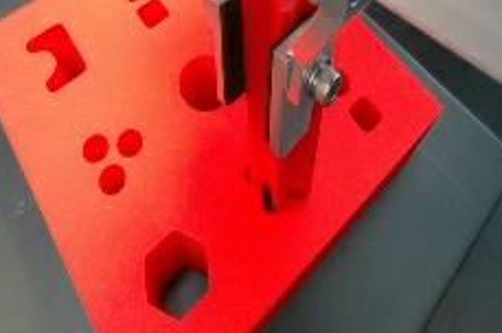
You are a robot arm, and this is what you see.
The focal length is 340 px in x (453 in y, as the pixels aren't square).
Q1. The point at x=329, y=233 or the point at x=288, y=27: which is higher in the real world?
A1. the point at x=288, y=27

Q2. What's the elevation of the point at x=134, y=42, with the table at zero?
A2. 5.0 centimetres

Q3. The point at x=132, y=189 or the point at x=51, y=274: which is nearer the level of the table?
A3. the point at x=51, y=274

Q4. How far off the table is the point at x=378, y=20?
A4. 0.0 centimetres

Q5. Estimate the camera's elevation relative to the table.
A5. 22.8 centimetres

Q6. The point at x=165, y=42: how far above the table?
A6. 5.0 centimetres

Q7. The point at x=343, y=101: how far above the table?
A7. 5.0 centimetres

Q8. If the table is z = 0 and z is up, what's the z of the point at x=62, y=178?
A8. 5.0 centimetres

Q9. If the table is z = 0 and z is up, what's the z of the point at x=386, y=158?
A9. 5.0 centimetres

